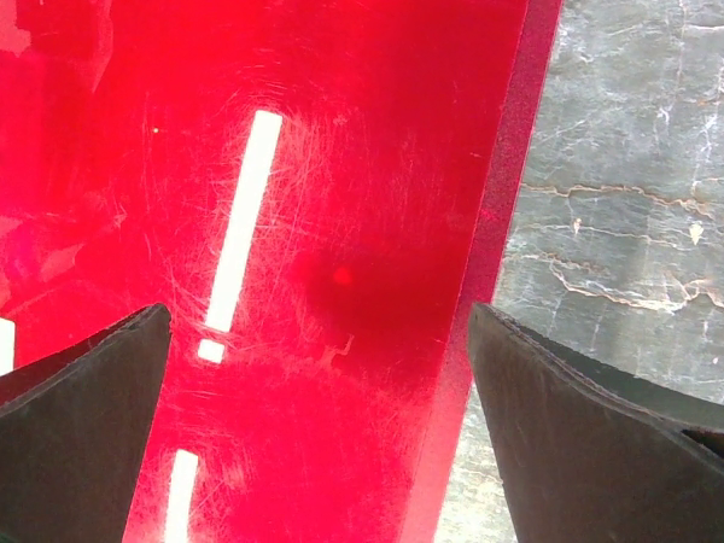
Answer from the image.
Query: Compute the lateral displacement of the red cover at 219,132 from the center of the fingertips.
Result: Left: 1.5 in.
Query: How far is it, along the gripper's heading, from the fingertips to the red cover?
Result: Approximately 3.2 in.
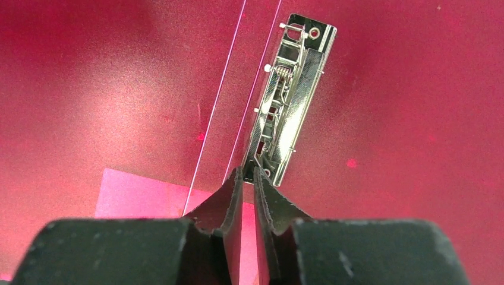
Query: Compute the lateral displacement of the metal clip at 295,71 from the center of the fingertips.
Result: Right: 1.0 in.
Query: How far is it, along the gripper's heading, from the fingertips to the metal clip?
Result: Approximately 1.6 in.
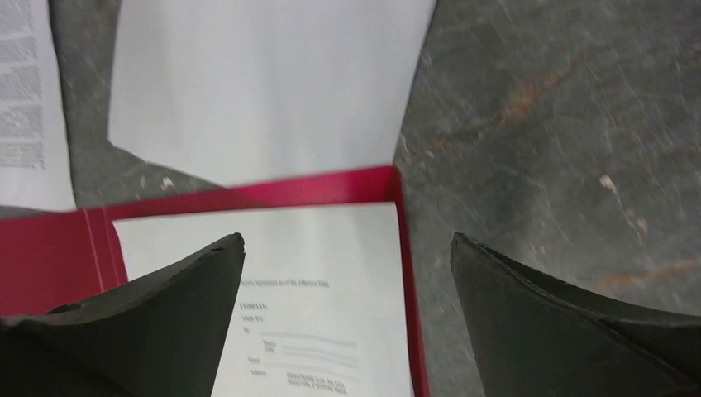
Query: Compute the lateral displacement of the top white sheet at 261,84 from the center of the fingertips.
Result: Left: 2.1 in.
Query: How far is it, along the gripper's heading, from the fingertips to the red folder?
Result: Approximately 2.6 in.
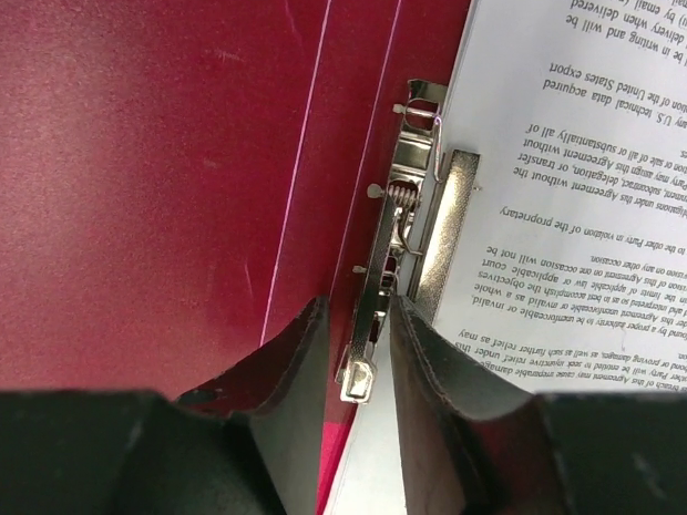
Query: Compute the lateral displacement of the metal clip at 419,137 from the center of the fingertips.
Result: Right: 0.7 in.
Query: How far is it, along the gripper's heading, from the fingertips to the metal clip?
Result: Approximately 1.3 in.
